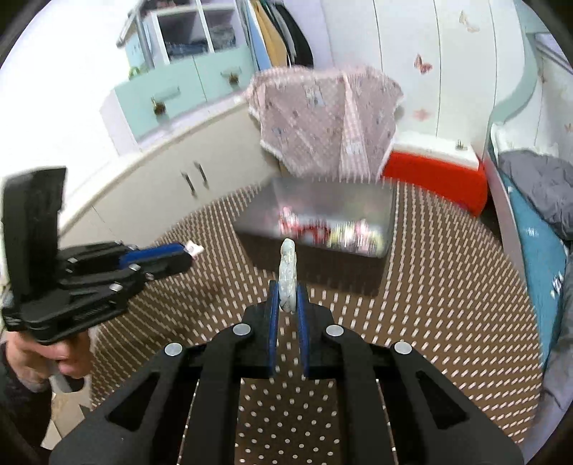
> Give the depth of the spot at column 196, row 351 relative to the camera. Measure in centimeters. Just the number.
6.8
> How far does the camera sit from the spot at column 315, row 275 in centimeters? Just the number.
19.9
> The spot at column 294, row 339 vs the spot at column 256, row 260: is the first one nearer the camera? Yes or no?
yes
